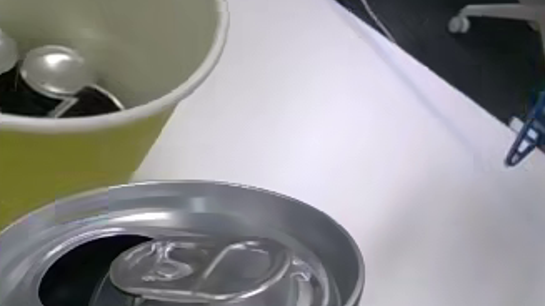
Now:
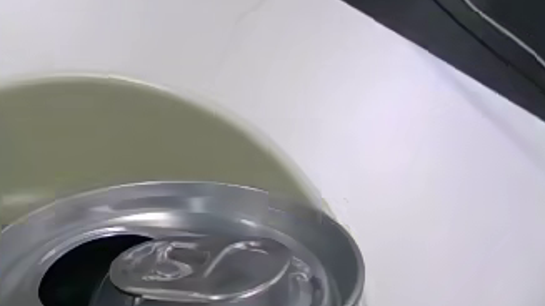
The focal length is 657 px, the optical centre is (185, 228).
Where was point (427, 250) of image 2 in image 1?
[318, 139]
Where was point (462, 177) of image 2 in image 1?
[354, 92]
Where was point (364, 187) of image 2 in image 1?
[269, 84]
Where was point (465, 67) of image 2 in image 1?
hidden
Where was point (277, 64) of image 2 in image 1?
out of view
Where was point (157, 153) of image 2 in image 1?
out of view
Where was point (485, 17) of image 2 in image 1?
hidden
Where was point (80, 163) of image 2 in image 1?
out of view
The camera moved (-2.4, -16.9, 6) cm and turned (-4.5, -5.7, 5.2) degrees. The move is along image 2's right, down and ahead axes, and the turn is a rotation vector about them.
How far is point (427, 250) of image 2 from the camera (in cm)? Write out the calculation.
Same point in image 1: (318, 139)
Lens distortion: small
Without the rotation = (318, 139) rotated by (4.5, 5.7, -5.2) degrees = (379, 68)
Parallax in y = 68 - 250 = -182 px
Pixels from centre = 68 - 228 = -160 px
Depth = (focal length · move down - pixels from centre · move ahead) / parallax = (657 · (-16.9) - (-160) · 6) / (-182) = (-11103.3 - (-960)) / (-182) = -10143.3 / (-182) = 55.7 cm
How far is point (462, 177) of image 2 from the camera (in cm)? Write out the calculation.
Same point in image 1: (354, 92)
Lens distortion: small
Without the rotation = (354, 92) rotated by (4.5, 5.7, -5.2) degrees = (414, 13)
Parallax in y = 13 - 177 = -164 px
Pixels from centre = 13 - 228 = -215 px
Depth = (focal length · move down - pixels from centre · move ahead) / parallax = (657 · (-16.9) - (-215) · 6) / (-164) = (-11103.3 - (-1290)) / (-164) = -9813.3 / (-164) = 59.8 cm
